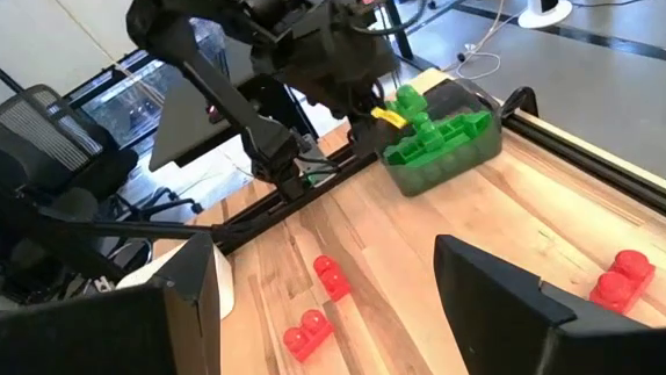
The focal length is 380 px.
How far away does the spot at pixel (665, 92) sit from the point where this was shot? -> 158 cm
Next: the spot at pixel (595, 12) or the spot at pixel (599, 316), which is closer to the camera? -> the spot at pixel (599, 316)
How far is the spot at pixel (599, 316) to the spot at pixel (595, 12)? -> 278 cm
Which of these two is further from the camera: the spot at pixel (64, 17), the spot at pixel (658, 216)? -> the spot at pixel (64, 17)
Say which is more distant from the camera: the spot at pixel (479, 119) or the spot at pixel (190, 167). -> the spot at pixel (190, 167)
